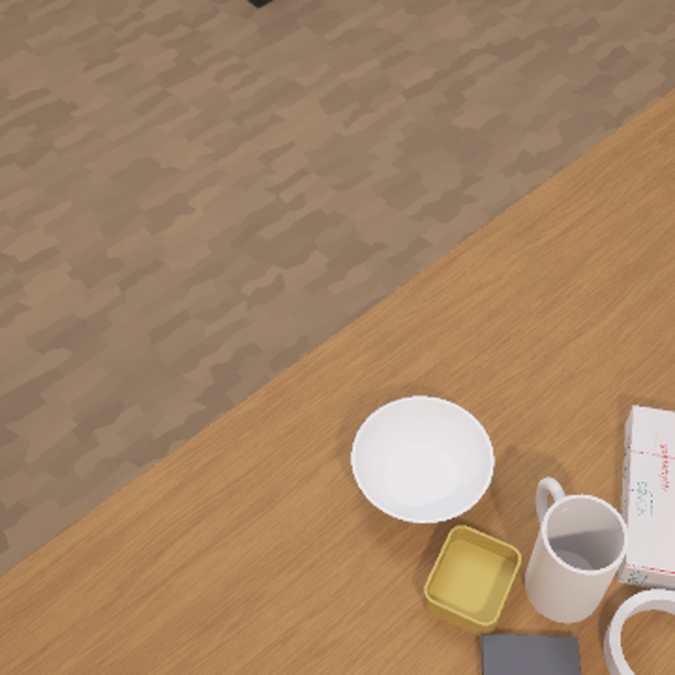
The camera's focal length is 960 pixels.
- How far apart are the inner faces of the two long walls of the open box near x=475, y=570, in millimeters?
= 60
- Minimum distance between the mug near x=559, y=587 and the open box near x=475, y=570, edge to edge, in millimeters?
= 7
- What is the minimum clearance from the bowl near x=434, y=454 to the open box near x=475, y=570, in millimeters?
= 8
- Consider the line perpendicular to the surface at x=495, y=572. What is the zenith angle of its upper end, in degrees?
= 0
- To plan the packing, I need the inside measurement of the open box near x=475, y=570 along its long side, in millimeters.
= 70
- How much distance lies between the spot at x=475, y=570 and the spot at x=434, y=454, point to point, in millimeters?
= 117
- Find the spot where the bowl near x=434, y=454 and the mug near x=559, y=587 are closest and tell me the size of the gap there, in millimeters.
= 42
